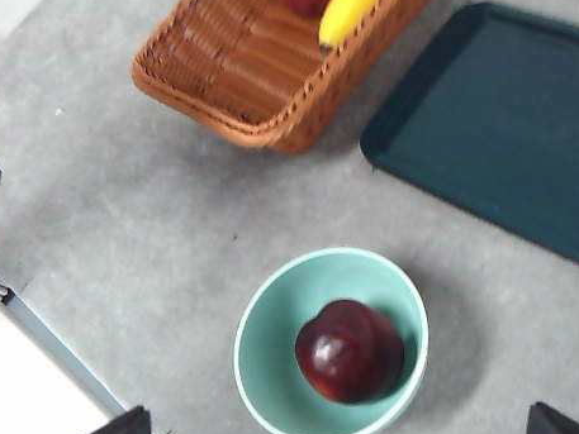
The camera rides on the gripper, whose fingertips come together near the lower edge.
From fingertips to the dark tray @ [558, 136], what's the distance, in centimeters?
About 32.9 cm.

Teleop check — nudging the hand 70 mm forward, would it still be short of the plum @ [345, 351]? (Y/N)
Y.

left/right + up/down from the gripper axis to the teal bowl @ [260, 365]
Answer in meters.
0.052 m left, then 0.109 m down.

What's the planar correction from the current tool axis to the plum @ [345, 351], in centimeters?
0.3 cm right, then 7.8 cm down.

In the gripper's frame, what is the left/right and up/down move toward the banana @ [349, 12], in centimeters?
0.7 cm right, then 10.9 cm up.

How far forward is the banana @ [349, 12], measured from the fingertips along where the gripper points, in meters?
About 0.379 m.

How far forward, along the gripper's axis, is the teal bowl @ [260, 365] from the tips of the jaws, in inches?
About 8.7 in.

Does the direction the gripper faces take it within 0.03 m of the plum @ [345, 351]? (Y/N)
N.

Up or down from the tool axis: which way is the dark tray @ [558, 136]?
Up.

